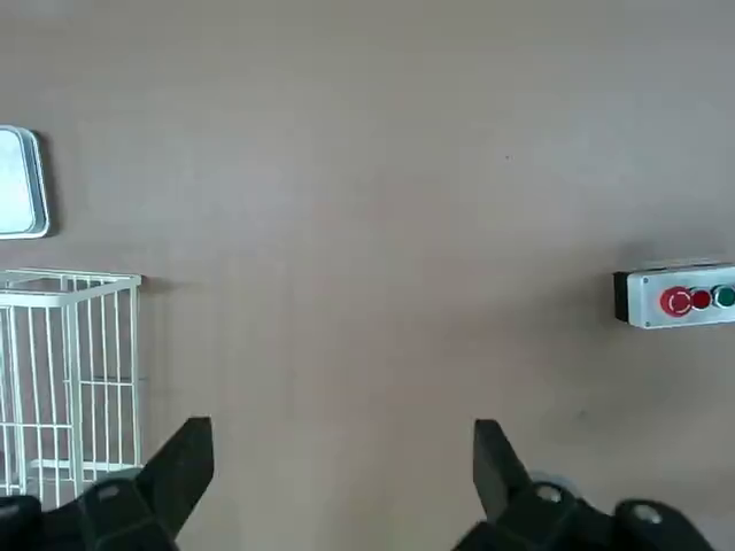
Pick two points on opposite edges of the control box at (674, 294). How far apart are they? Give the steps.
Physical size ~ 7.5 cm
Opposite edges: (673, 268), (677, 326)
Size in the image = sqrt((677 - 673)**2 + (326 - 268)**2) = 58 px
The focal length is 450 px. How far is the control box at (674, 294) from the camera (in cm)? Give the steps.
Distance = focal length * physical size / size in the image = 450 * 7.5 / 58 = 58.2 cm
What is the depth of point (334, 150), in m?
0.612
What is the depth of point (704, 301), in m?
0.564
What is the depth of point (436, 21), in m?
0.588
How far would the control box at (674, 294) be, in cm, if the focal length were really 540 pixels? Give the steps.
Distance = focal length * physical size / size in the image = 540 * 7.5 / 58 = 69.8 cm
